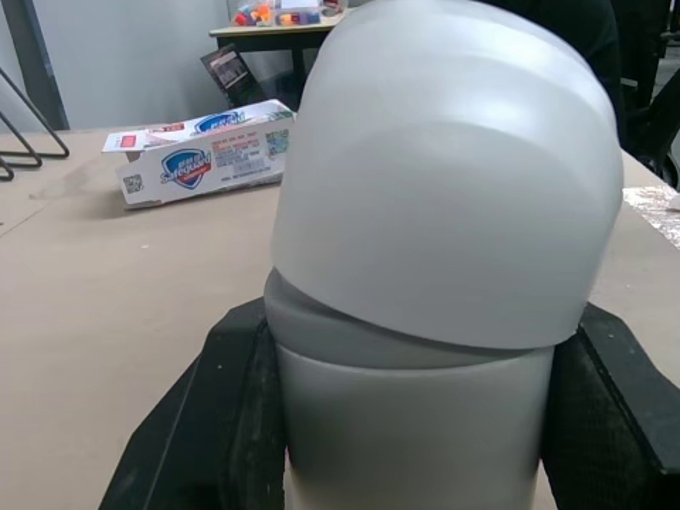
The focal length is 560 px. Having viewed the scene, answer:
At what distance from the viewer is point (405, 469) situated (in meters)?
0.072

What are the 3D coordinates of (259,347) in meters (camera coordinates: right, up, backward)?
(-0.011, -0.012, -0.074)

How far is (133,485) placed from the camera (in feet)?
0.193

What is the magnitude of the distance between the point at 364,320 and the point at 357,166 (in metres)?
0.018

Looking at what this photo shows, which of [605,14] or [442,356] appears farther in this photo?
[605,14]

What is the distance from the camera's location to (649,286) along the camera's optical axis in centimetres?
22.1

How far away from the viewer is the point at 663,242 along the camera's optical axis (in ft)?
0.833

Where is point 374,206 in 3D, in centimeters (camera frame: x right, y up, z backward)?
(0.4, 0.6, -6.4)

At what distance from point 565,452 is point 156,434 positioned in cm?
5.3

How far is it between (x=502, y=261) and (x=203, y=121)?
34.2 centimetres

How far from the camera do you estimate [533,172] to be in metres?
0.063

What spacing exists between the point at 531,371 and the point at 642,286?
18.3 cm

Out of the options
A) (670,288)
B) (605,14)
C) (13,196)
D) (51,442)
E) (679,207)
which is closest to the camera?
(51,442)

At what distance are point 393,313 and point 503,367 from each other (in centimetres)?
1.6

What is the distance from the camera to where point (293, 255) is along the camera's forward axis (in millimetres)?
71

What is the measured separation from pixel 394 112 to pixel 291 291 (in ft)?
0.085

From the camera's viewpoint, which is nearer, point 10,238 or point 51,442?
point 51,442

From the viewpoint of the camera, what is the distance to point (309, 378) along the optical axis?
72 mm

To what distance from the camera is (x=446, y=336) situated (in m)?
0.065

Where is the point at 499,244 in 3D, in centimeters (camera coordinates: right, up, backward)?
(1.8, 0.1, -6.3)

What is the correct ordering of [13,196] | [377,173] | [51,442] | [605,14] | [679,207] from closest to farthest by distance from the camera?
[377,173] < [51,442] < [679,207] < [13,196] < [605,14]

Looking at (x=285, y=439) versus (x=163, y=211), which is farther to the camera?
(x=163, y=211)

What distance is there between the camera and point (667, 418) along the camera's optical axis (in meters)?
0.058
